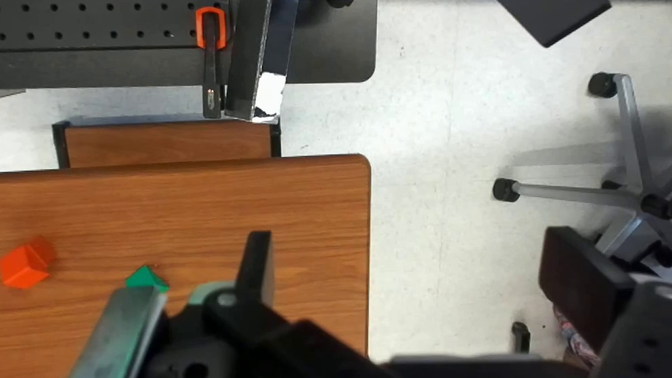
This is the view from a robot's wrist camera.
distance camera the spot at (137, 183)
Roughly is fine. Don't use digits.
Fifty-one centimetres
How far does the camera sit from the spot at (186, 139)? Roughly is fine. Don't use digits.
Eighty-four centimetres
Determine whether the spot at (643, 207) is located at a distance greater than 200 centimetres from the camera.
No
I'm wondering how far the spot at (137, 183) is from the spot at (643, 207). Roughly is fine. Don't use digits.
One hundred twelve centimetres
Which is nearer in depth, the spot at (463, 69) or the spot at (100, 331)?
The spot at (100, 331)
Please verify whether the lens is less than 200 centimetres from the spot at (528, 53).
Yes
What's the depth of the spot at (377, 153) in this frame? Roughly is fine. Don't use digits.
One hundred thirty-two centimetres
